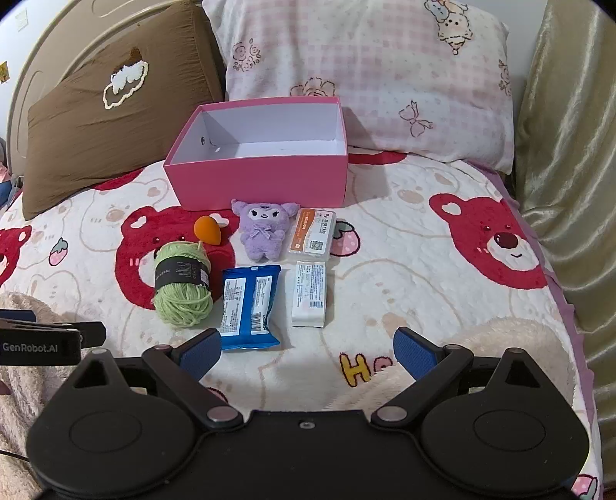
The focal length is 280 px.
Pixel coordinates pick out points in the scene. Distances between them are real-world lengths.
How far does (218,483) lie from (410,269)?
39.6 centimetres

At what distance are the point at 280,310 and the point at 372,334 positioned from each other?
12.2 centimetres

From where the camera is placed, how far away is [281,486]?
0.038 metres

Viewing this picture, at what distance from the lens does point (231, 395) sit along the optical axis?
30.9 cm

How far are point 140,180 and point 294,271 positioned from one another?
17.34 inches

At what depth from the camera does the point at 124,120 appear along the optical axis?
514 millimetres

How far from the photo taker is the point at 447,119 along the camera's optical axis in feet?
1.528

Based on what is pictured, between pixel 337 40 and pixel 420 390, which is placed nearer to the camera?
pixel 420 390

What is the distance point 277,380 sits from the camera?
1.050 feet

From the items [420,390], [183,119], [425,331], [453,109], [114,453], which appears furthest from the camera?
[183,119]

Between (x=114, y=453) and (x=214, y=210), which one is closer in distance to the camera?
(x=114, y=453)

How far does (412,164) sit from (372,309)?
334 mm

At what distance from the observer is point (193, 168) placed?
1.360 ft

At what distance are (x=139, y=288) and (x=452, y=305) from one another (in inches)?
18.48

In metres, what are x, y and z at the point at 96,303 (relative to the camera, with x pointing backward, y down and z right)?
(-0.383, 0.062, -0.353)

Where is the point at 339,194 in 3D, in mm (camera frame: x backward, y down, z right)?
(-451, -117, 54)

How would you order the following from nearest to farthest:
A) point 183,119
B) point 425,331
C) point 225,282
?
point 425,331 < point 225,282 < point 183,119

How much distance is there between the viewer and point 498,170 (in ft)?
1.626

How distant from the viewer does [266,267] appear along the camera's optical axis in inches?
15.93

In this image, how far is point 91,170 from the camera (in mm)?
553

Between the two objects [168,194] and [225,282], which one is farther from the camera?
[168,194]

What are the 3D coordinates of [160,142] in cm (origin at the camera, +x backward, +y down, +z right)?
(-56.4, -29.0, -34.2)

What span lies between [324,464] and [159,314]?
1.197 ft
